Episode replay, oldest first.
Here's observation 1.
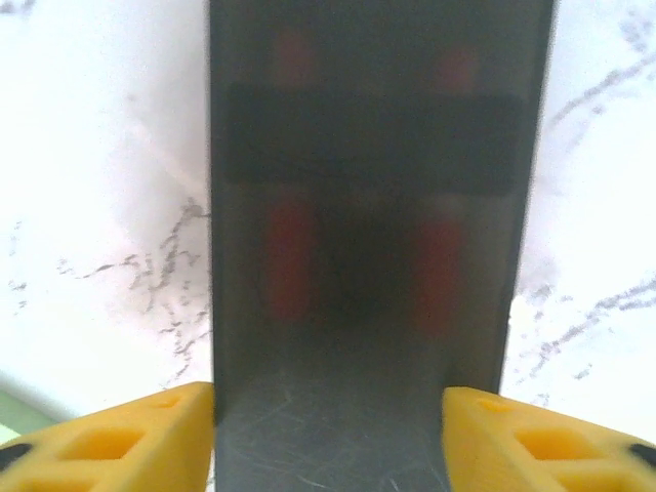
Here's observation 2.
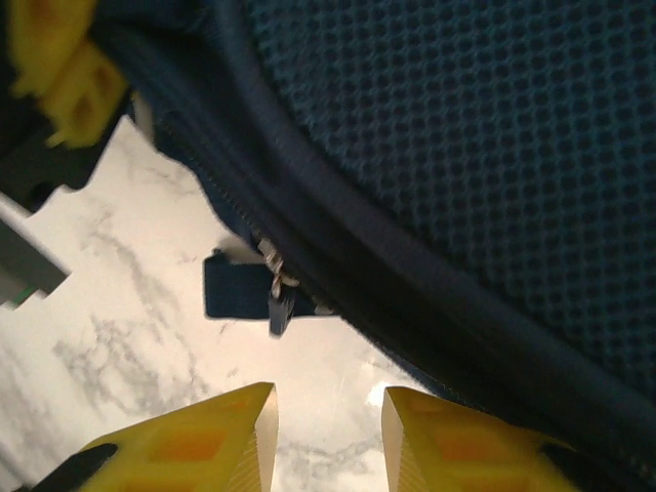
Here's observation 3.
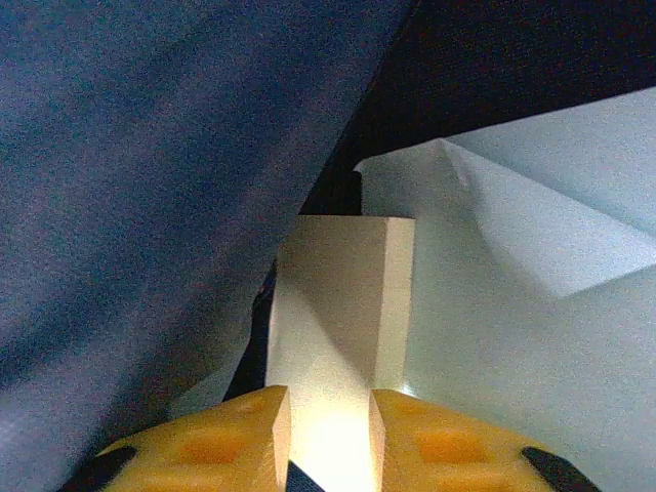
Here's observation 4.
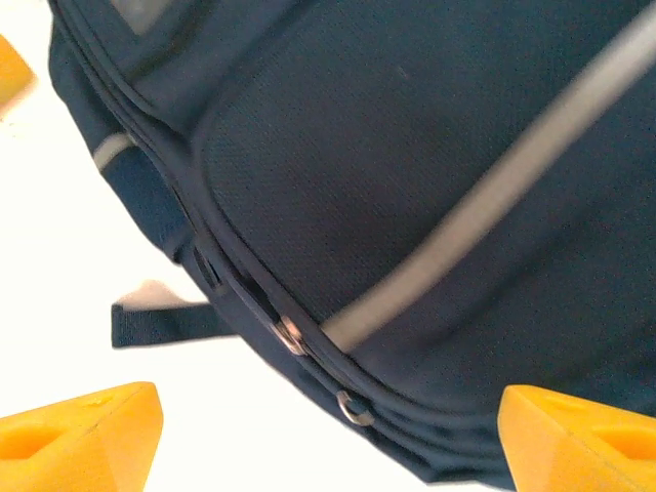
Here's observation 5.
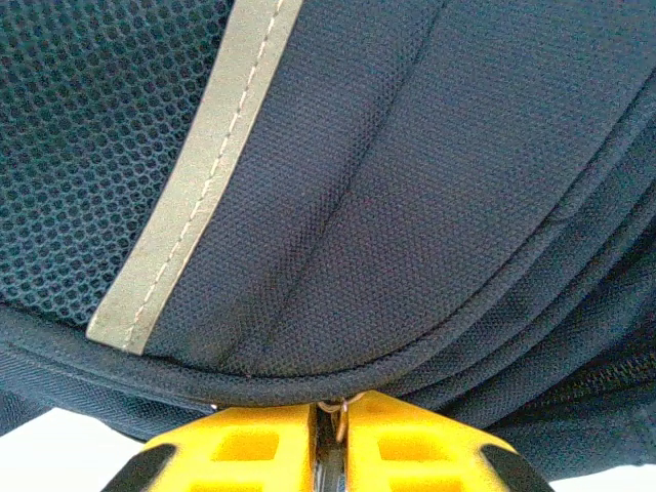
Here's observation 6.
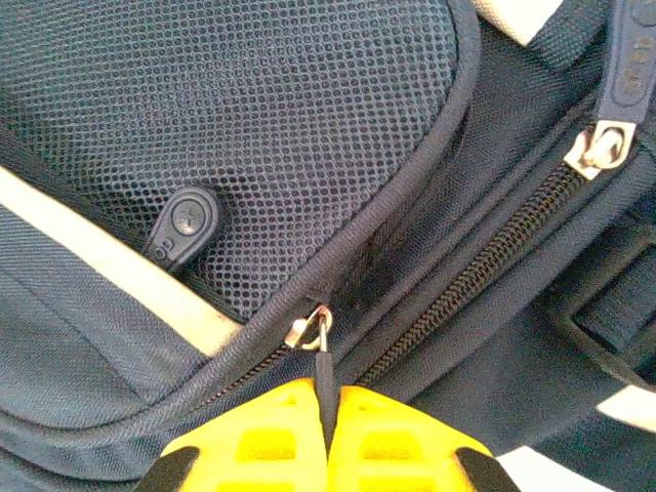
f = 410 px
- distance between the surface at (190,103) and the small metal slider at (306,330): 64 mm
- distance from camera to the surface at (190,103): 101 mm
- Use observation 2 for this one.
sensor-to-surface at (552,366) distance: 59 mm
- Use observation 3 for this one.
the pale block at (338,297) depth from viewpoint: 111 mm
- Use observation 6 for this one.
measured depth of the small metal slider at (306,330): 90 mm
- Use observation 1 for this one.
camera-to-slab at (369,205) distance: 88 mm
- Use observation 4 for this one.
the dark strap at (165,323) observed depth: 264 mm
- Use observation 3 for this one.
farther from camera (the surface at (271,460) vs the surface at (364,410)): the surface at (364,410)
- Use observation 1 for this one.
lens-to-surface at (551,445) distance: 71 mm
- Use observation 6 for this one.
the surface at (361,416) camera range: 74 mm
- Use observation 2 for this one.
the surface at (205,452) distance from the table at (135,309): 198 mm
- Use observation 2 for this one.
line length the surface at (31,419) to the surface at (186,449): 329 mm
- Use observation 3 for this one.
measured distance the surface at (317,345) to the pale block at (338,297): 17 mm
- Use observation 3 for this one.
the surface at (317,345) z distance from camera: 118 mm
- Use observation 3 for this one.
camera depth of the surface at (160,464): 60 mm
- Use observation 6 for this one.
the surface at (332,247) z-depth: 90 mm
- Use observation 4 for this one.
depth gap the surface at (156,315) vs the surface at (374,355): 127 mm
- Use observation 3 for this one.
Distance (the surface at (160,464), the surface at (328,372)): 62 mm
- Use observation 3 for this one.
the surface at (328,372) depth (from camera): 116 mm
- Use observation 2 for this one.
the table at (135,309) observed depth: 245 mm
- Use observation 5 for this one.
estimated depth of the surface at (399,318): 80 mm
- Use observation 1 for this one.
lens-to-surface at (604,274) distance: 113 mm
